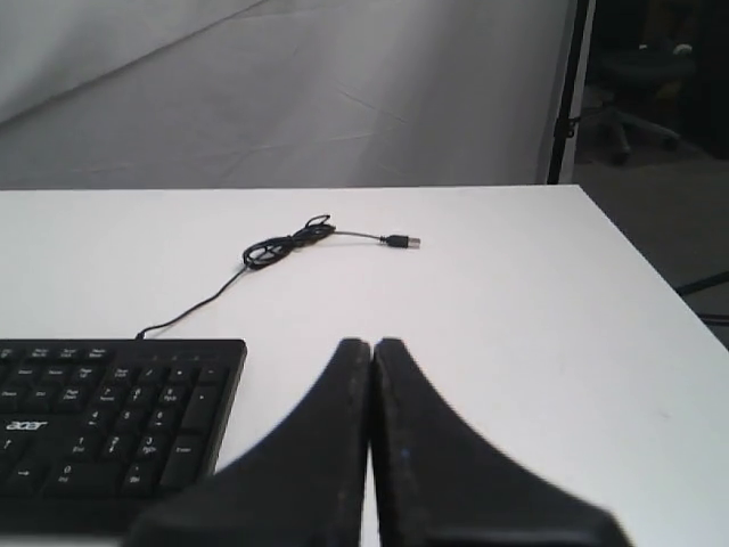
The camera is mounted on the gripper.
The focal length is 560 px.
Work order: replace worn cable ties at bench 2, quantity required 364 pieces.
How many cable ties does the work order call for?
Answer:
The work order calls for 364 pieces.
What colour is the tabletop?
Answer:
The tabletop is white.
Would you say pixel column 368, row 370 is behind the office chair located at column 638, row 80, depth-wise, from the camera's view?
Answer:
no
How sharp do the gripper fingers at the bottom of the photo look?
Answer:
Blurry and out of focus
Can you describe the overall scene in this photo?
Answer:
A keyboard with a bundled USB cable sits on a plain tabletop, with the dark fingers of a gripper reaching in from the bottom edge. Behind the table hangs a wrinkled fabric sheet, and part of a wheeled chair is visible in the dim area at the upper right.
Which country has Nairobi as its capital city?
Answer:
Kenya
